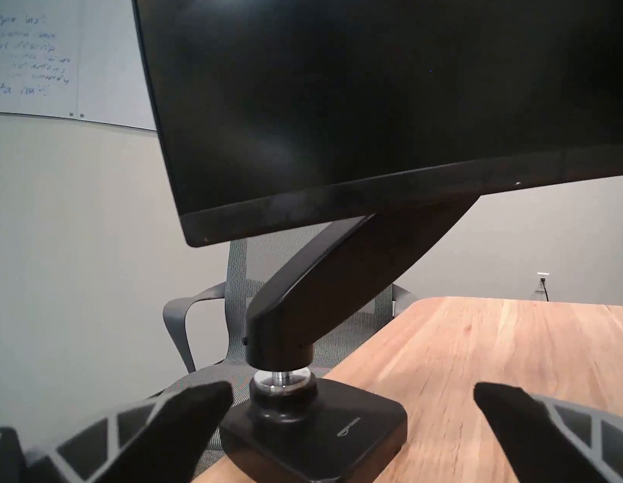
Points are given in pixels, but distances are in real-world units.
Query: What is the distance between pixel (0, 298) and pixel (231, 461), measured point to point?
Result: The distance is about 128.8 cm.
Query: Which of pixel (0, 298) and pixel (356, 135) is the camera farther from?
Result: That's pixel (0, 298).
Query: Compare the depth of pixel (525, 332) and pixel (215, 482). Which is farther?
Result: Pixel (525, 332), by depth.
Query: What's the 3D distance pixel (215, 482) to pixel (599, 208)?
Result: The distance is about 253.2 cm.
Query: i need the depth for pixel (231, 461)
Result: Approximately 21.7 cm.
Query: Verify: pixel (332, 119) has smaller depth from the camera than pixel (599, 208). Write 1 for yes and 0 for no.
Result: 1
